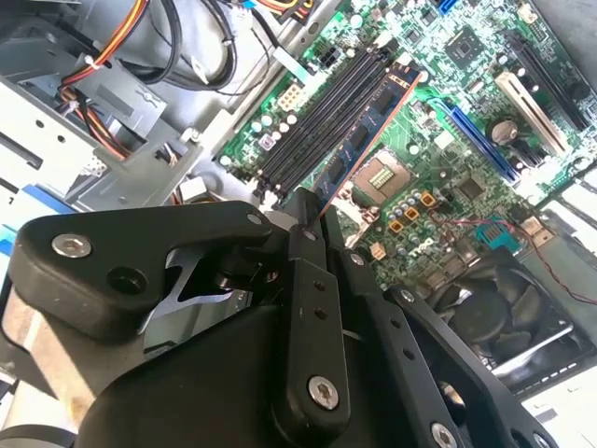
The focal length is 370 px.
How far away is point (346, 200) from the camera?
1.076 ft

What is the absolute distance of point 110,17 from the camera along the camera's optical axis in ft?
0.90

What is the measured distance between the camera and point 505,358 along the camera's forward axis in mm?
238

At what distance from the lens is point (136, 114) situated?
258 mm

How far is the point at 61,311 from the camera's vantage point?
64 mm

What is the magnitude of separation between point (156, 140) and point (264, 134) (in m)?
0.08

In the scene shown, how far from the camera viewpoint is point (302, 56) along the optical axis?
278 millimetres

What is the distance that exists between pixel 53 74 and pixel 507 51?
0.33 meters

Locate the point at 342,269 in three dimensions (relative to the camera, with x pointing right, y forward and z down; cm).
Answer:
(1.4, 11.3, 1.4)

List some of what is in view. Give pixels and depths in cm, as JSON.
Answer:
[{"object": "ram", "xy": [367, 131], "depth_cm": 14.4}]

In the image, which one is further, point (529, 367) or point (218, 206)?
point (529, 367)

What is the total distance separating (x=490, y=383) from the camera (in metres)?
0.09

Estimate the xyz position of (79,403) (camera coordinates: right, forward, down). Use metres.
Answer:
(-0.036, 0.060, 0.029)

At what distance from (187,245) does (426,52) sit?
0.26 meters

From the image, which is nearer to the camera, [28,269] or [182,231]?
[28,269]

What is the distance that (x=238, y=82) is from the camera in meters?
0.30

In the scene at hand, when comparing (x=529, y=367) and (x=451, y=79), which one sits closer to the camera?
(x=529, y=367)

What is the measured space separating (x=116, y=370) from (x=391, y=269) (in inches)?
13.09
